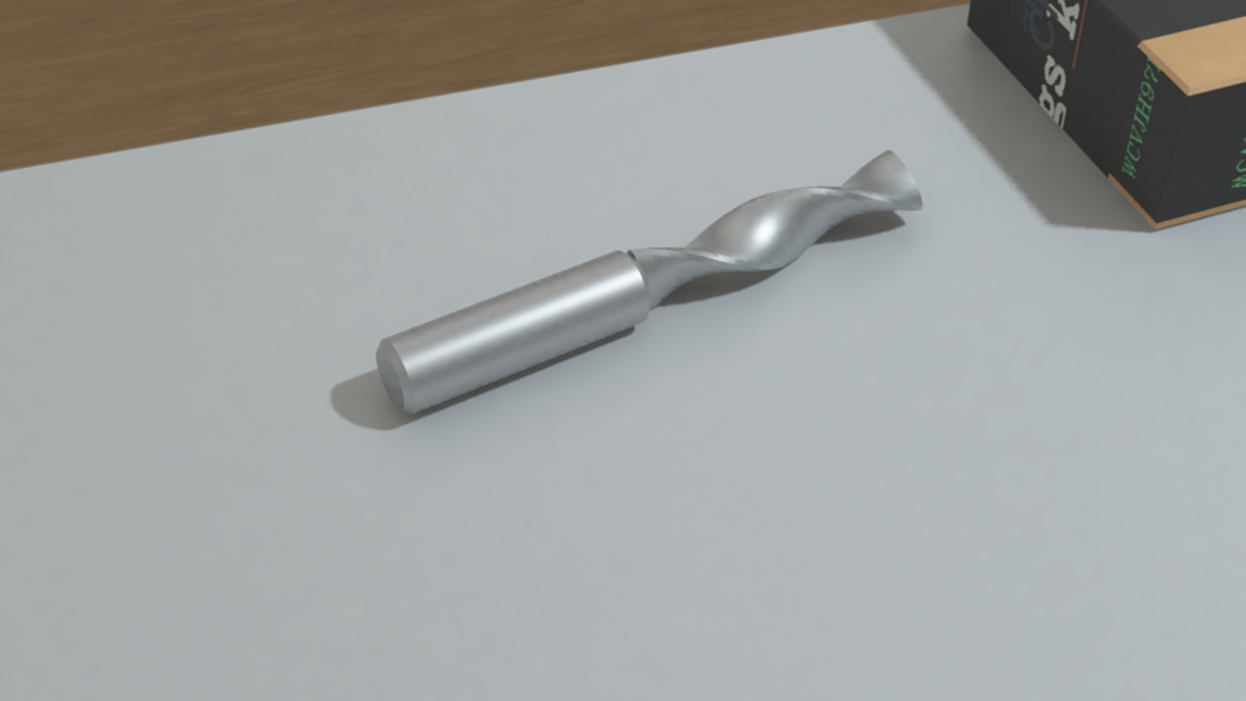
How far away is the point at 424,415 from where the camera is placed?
1.001 ft

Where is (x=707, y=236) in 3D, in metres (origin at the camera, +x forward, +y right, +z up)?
(0.324, 0.014, 0.019)

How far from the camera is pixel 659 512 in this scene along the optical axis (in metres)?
0.29

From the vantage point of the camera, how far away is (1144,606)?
277 millimetres

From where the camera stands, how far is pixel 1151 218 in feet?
1.11

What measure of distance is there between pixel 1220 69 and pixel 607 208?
4.22 inches

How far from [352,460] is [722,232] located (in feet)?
0.24

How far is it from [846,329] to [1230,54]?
0.265 ft

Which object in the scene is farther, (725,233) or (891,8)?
(891,8)

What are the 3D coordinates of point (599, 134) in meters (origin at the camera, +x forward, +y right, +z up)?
(0.359, -0.004, 0.040)

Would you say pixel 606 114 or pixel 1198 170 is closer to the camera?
pixel 1198 170

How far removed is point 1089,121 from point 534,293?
0.11 meters

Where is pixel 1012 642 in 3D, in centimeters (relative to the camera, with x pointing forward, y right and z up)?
(27.2, 5.5, -4.1)

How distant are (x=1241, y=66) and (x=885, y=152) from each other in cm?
6.1

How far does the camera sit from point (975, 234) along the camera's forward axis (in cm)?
33.8

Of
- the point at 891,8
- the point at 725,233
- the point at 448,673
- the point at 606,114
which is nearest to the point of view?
the point at 448,673

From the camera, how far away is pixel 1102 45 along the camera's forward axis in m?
0.34

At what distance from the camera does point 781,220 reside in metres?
0.33

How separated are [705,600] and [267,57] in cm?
167.8

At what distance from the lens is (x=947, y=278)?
1.079 ft

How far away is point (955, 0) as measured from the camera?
195.9cm

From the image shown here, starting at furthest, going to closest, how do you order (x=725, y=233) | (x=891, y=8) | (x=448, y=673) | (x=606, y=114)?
1. (x=891, y=8)
2. (x=606, y=114)
3. (x=725, y=233)
4. (x=448, y=673)
